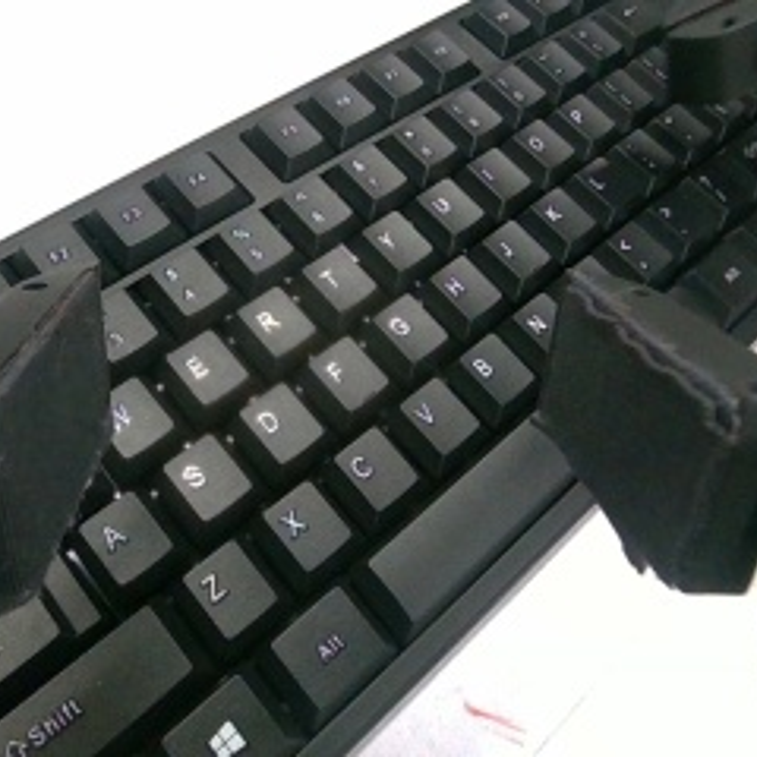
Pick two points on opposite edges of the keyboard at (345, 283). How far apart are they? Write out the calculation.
Actual size ≈ 13.1 cm
Edge pixels: (256, 111), (506, 593)
Size in pixels = √((506 - 256)² + (593 - 111)²) = 543 px
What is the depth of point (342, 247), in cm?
16.1
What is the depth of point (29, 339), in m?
0.086
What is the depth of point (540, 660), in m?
0.145
